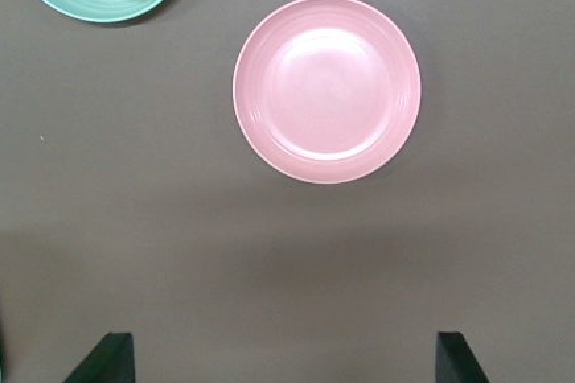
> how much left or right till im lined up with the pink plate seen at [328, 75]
Right: 2.0 centimeters.
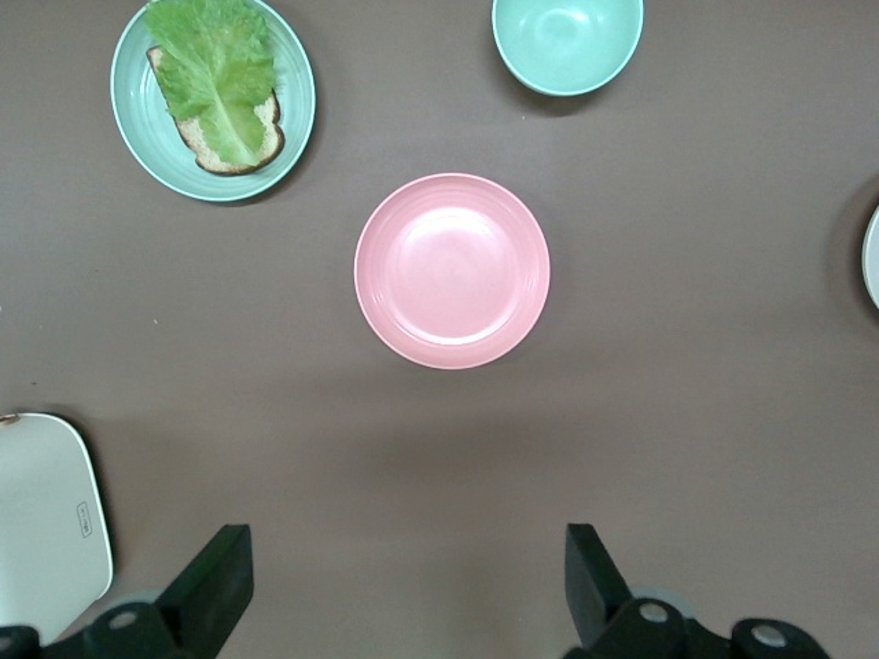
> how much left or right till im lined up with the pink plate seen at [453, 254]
Right: 2.0 centimeters.
